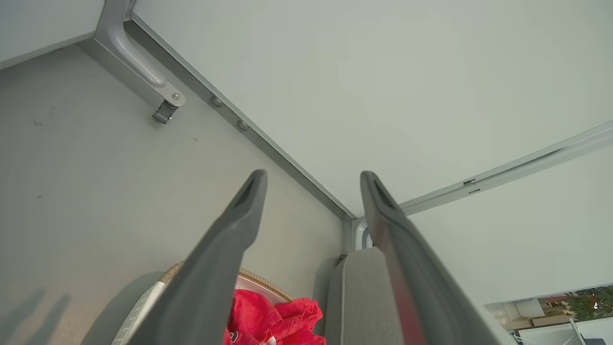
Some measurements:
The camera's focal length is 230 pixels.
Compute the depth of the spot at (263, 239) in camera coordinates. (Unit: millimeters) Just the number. 687
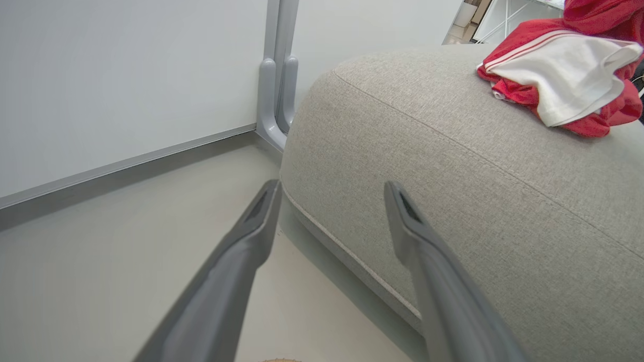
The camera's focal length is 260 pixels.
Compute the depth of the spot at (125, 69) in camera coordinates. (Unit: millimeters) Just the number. 424
